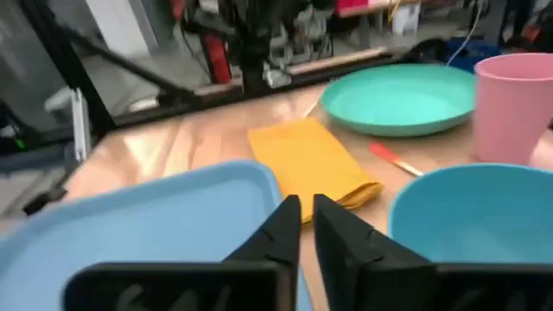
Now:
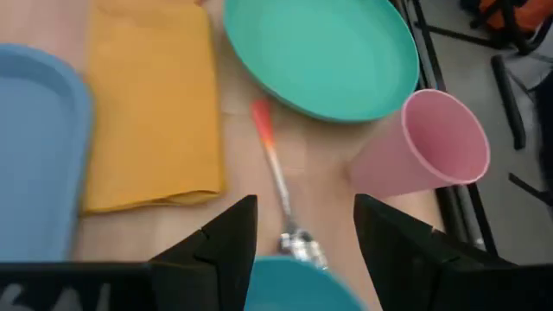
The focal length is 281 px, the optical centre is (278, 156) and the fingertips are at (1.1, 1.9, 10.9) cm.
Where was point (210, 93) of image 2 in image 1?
[341, 147]
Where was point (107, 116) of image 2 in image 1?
[283, 178]
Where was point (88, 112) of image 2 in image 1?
[274, 178]
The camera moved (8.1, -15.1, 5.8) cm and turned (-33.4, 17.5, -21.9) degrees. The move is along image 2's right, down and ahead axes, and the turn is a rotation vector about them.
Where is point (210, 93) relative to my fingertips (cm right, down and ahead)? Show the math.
Match in image 1: (341, 147)
Lens distortion: small
Corrected for the turn = (341, 147) rotated by (33.4, -17.5, 21.9) degrees = (292, -23)
Shift in y = -23 − 93 = -116 px
Pixels from centre = -23 − 156 = -179 px
Depth = (focal length × move down − pixels from centre × move ahead) / shift = (281 × (-15.1) − (-179) × 5.8) / (-116) = (-4243.1 − (-1038.2)) / (-116) = -3204.9 / (-116) = 27.6 cm
Right of the camera = (x − centre x) × depth / focal length = (210 − 278) × 27.6 / 281 = -6.7 cm
Down from the camera = (y − centre y) × depth / focal length = (93 − 156) × 27.6 / 281 = -6.2 cm
From the fingertips = (right, down, depth) − fingertips = (-6.7, -6.2, 27.6) − (1.1, 1.9, 10.9) = (-7.8, -8.1, 16.7) cm
Between the fingers? no
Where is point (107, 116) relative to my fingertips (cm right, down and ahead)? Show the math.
Match in image 1: (283, 178)
Lens distortion: small
Corrected for the turn = (283, 178) rotated by (33.4, -17.5, 21.9) degrees = (215, -18)
Shift in y = -18 − 116 = -134 px
Pixels from centre = -18 − 156 = -174 px
Depth = (focal length × move down − pixels from centre × move ahead) / shift = (281 × (-15.1) − (-174) × 5.8) / (-134) = (-4243.1 − (-1009.2)) / (-134) = -3233.9 / (-134) = 24.1 cm
Right of the camera ≈ -14.8 cm
Down from the camera ≈ -3.5 cm
From the fingertips = (right, down, depth) − fingertips = (-14.8, -3.5, 24.1) − (1.1, 1.9, 10.9) = (-15.9, -5.4, 13.2) cm
Between the fingers? no
